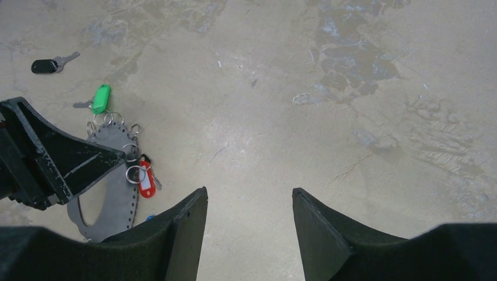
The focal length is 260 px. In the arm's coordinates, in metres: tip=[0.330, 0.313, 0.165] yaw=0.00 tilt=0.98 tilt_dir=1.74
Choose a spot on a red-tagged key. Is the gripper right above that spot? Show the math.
Red-tagged key: pixel (147, 184)
Where the gripper would land: (282, 184)
Error right in the picture ≈ -0.175 m
Error up in the picture ≈ -0.001 m
Picture right, in the arm's axes = (cos(yaw), sin(yaw)) = (cos(0.00), sin(0.00)) = (1.000, 0.000)
Picture up, in the arm's axes = (-sin(yaw), cos(yaw)) = (0.000, 1.000)
Move = error right · picture right + error up · picture up = -0.175 · (1.000, 0.000) + (-0.001) · (0.000, 1.000) = (-0.175, -0.001) m
Target = tip + move = (0.330, 0.313) + (-0.175, -0.001) = (0.155, 0.312) m
Distance to move = √((-0.175)² + (-0.001)²) = 0.175 m
Lined up (within 0.02 m)? 0.175 ≥ 0.02, so no
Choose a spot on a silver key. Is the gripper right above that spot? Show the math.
Silver key: pixel (61, 61)
Where the gripper would land: (282, 184)
Error right in the picture ≈ -0.333 m
Error up in the picture ≈ 0.185 m
Picture right, in the arm's axes = (cos(yaw), sin(yaw)) = (cos(0.00), sin(0.00)) = (1.000, 0.000)
Picture up, in the arm's axes = (-sin(yaw), cos(yaw)) = (0.000, 1.000)
Move = error right · picture right + error up · picture up = -0.333 · (1.000, 0.000) + 0.185 · (0.000, 1.000) = (-0.333, 0.185) m
Target = tip + move = (0.330, 0.313) + (-0.333, 0.185) = (-0.003, 0.498) m
Distance to move = √((-0.333)² + 0.185²) = 0.381 m
Lined up (within 0.02 m)? 0.381 ≥ 0.02, so no
